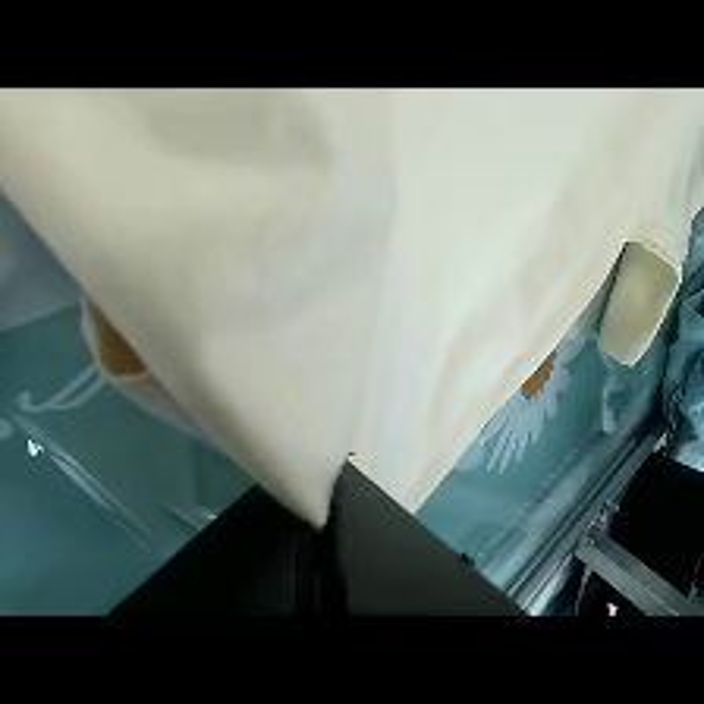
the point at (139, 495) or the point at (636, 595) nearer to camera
point at (139, 495)
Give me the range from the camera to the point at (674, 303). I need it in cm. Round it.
59
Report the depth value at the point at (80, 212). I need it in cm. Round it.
15
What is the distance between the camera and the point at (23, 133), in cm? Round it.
13
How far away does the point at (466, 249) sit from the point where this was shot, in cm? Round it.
27
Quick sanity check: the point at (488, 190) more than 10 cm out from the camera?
yep
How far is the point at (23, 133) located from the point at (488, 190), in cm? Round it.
18
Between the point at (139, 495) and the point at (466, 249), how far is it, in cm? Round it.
15
